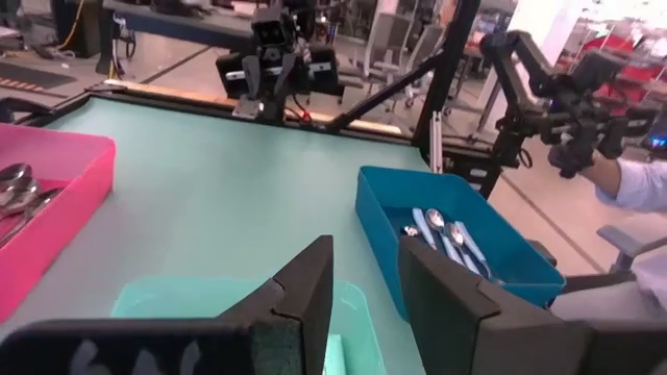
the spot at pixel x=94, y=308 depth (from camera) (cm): 30.2
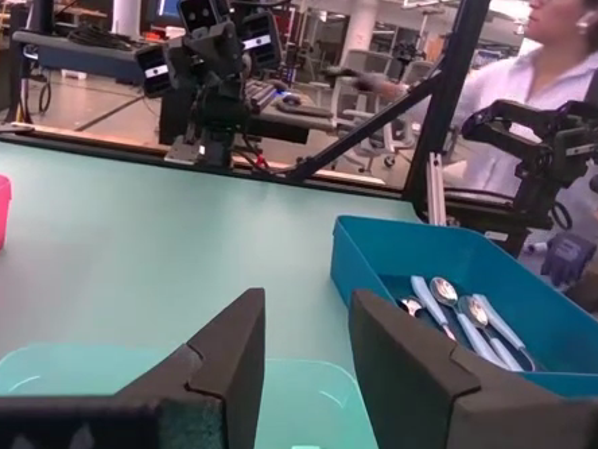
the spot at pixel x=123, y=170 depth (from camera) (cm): 68.3
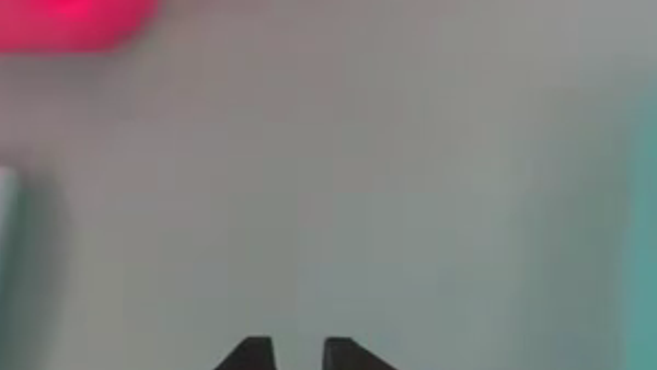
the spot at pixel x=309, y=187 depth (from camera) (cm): 17.3
